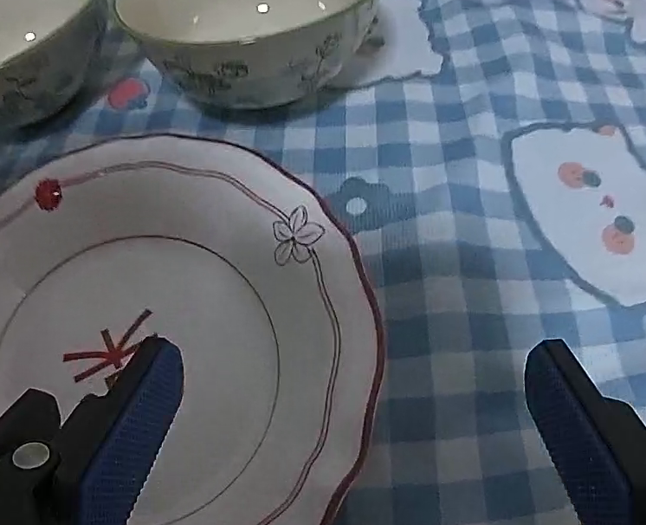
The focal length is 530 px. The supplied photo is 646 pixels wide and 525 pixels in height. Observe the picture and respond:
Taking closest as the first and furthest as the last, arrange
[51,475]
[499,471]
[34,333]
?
[51,475] < [499,471] < [34,333]

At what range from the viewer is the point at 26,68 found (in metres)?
0.198

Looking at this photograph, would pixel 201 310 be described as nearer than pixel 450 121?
Yes

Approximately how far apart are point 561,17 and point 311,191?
8.26 inches

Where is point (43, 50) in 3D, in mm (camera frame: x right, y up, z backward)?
(-125, 89, -198)

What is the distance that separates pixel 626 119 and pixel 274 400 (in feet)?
0.717

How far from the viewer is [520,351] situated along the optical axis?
17.7cm

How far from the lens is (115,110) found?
10.18 inches

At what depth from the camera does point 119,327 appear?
0.189 m

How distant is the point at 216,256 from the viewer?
0.199m

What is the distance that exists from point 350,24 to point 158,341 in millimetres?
142

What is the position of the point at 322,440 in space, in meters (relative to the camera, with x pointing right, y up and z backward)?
(-0.001, -0.049, -0.140)

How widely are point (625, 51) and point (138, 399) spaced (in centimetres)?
31.2

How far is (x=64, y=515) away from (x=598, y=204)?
221 millimetres

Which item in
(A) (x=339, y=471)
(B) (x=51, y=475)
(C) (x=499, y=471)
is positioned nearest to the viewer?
(B) (x=51, y=475)

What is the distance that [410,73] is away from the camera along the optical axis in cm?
26.2

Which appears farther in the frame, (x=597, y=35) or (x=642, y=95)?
(x=597, y=35)

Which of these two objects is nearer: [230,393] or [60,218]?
[230,393]

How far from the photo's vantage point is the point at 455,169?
222 mm

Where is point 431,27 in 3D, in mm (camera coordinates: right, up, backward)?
(62, 135, -283)

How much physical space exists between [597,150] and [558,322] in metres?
0.097

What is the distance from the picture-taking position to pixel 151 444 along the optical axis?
3.78 inches

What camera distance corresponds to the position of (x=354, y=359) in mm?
151
